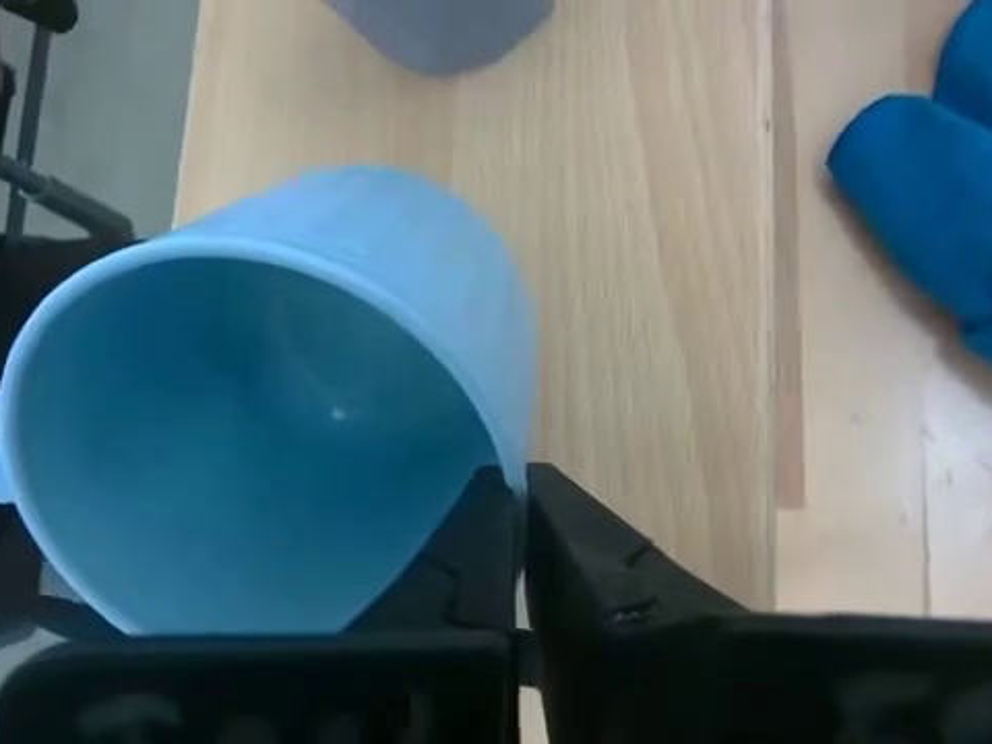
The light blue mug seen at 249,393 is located 3.2 in from the end effector's fingertips.
